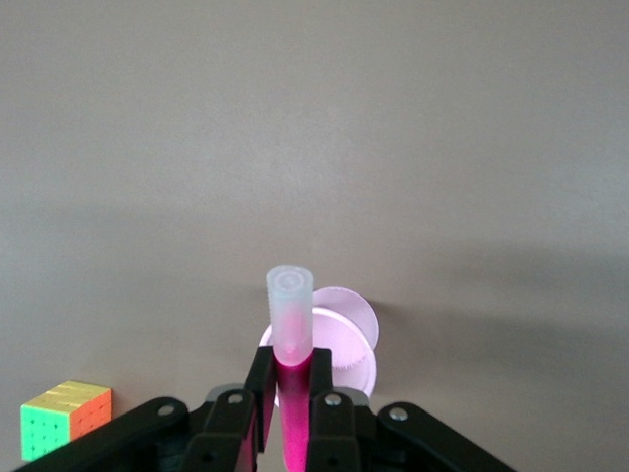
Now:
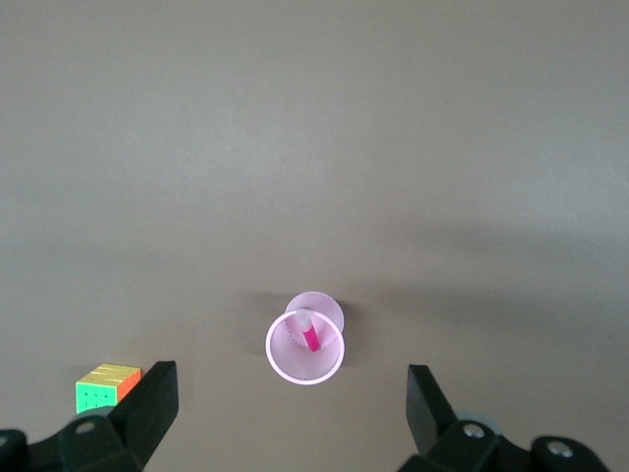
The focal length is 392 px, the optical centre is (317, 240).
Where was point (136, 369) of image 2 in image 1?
[104, 390]
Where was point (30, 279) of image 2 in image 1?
out of view
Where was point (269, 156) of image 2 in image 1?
[272, 100]
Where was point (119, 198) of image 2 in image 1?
[84, 166]
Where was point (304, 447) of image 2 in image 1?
out of view
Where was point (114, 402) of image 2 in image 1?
[66, 436]
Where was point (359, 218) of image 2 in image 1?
[398, 181]
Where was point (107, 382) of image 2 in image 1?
[60, 407]
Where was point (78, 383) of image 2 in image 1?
[23, 407]
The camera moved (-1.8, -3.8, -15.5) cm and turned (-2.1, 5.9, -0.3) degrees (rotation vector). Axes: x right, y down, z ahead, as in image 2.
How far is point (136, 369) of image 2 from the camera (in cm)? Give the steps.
In image 1: (104, 390)
Lens distortion: small
Without the rotation = (104, 390) rotated by (2.1, -5.9, 0.3) degrees = (51, 382)
Shift in x = 51 - 136 = -85 px
Pixels from centre = 51 - 317 = -266 px
Depth = (focal length * move right - pixels from centre * move ahead) / shift = (392 * (-1.8) - (-266) * (-15.5)) / (-85) = (-705.6 - 4123) / (-85) = -4828.6 / (-85) = 56.8 cm
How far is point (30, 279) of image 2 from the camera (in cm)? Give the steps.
In image 1: out of view, so can't triangulate
Depth by eye ≈ 58.0 cm
